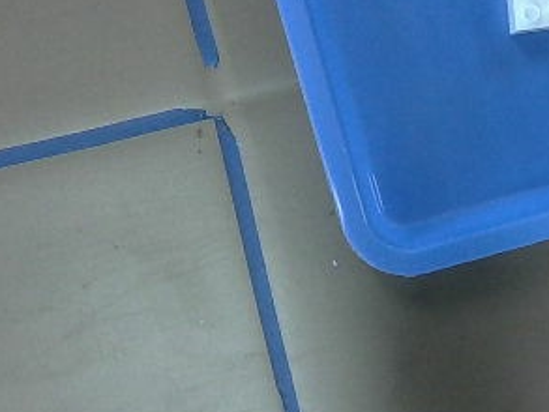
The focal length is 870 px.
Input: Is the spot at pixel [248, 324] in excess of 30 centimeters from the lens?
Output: Yes
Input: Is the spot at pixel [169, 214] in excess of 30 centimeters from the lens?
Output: Yes
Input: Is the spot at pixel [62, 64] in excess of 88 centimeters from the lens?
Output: No
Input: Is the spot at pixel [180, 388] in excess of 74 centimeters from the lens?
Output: No
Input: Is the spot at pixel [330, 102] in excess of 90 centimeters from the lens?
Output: No
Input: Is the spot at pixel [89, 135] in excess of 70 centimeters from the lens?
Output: No
